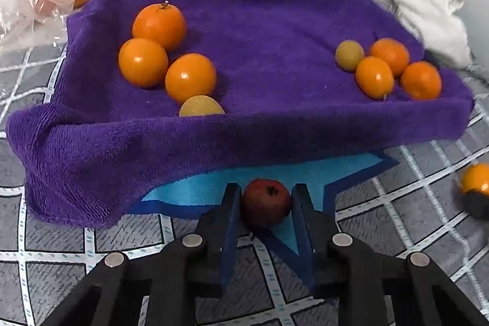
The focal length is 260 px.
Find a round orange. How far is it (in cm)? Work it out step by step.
Pixel: (191, 75)
Edge pixels: (165, 84), (215, 69)
Apparent size = √((215 - 165)² + (84 - 69)²) = 52 px
Real size ≈ 3.1 cm
Depth = focal length · real size / apparent size = 260 · 3.1 / 52 = 15.5 cm
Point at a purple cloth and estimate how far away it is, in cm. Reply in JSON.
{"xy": [107, 139], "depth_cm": 9.3}
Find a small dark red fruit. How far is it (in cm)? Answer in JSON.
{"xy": [266, 198], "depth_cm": 11.2}
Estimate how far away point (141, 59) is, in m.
0.143
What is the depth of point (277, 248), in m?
0.117
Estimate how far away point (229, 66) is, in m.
0.193
